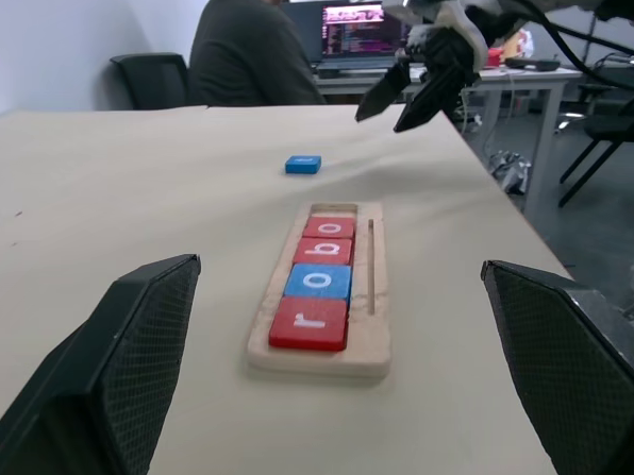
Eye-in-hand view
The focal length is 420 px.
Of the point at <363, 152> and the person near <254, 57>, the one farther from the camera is the person near <254, 57>.
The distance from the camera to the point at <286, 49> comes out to 0.983 m.
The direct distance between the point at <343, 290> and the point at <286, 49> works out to 0.921 m.
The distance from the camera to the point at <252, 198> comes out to 0.349 m.
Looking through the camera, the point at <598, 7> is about 0.346 m away.
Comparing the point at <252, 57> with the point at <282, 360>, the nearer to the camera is the point at <282, 360>.
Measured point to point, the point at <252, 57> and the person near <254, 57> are 0.005 m apart.
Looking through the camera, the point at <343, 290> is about 0.195 m away.
